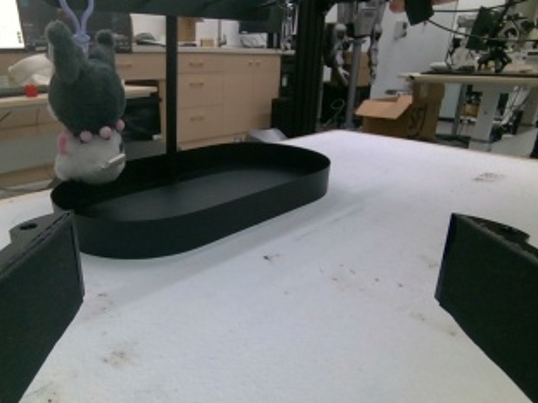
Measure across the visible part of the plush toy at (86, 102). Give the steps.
Actual size ≈ 10.4 cm
Edges: (85, 53), (88, 183)
Apparent size = √((88 − 85)² + (183 − 53)²) = 130 px
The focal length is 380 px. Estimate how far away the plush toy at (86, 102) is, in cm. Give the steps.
Distance = focal length × actual size ÷ apparent size = 380 × 10.4 ÷ 130 = 30.4 cm
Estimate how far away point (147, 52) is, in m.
2.533
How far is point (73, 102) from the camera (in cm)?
29.0
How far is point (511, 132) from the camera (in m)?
2.381
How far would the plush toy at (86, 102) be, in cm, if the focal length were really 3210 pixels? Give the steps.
Distance = focal length × actual size ÷ apparent size = 3210 × 10.4 ÷ 130 = 256.8 cm
